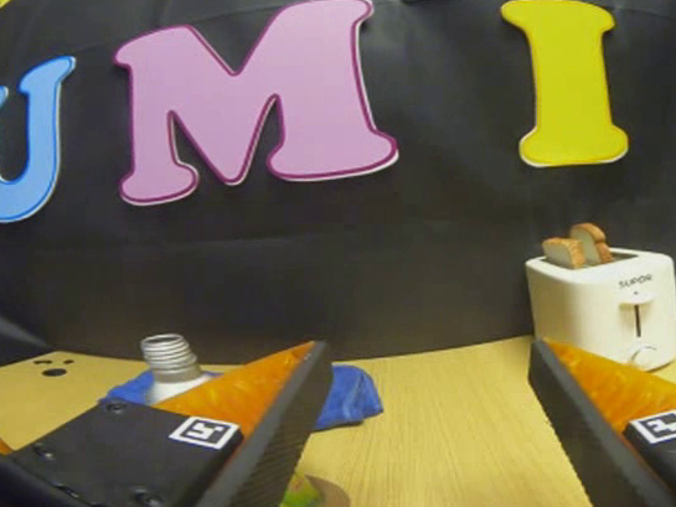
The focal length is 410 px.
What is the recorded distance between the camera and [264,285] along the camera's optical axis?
51.8 cm

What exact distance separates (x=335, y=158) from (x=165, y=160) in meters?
0.223

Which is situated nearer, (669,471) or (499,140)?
(669,471)

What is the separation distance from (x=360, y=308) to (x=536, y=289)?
0.728 ft

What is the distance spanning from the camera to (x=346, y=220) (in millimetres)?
491

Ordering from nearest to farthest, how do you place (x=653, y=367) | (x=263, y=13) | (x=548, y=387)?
(x=548, y=387) < (x=653, y=367) < (x=263, y=13)

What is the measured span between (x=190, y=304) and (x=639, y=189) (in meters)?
0.650

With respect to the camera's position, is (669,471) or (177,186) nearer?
(669,471)

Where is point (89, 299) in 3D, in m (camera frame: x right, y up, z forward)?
(-0.388, -0.083, 0.540)

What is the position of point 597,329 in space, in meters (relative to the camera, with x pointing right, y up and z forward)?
(0.233, -0.083, 0.313)

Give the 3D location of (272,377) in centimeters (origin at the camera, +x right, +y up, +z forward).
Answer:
(-2.2, -4.4, 12.3)

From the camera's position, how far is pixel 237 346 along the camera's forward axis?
54.4cm

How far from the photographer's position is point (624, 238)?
469 mm

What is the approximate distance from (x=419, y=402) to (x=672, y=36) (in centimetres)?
69.8

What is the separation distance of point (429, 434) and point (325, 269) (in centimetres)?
25.9

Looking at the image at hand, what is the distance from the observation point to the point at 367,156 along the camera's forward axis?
46.9 cm

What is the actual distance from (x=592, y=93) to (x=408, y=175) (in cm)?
28.4

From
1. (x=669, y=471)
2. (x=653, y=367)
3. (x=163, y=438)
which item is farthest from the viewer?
(x=653, y=367)

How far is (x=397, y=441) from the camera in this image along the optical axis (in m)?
0.330

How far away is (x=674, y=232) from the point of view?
454mm

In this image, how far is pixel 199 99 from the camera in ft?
1.517

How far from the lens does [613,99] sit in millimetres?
423

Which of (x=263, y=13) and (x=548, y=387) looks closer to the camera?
(x=548, y=387)
